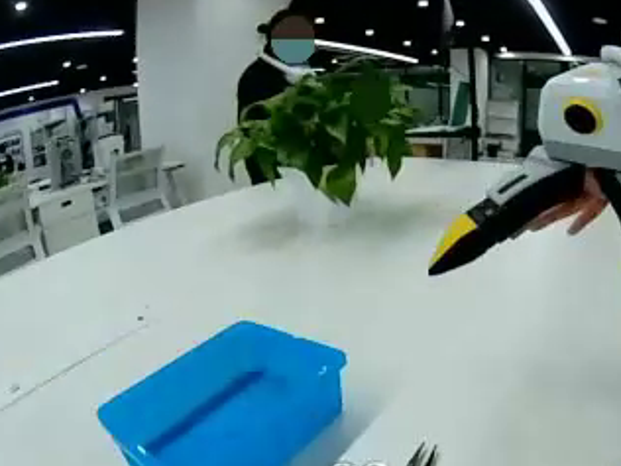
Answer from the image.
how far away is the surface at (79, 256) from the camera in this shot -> around 87.8 centimeters
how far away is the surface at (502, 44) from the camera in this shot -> around 488.2 centimeters
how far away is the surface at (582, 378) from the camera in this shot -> around 30.3 centimeters
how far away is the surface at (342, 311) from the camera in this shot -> around 49.3 centimeters
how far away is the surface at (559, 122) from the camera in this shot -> around 21.8 centimeters
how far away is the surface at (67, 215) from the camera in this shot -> around 234.0 centimeters
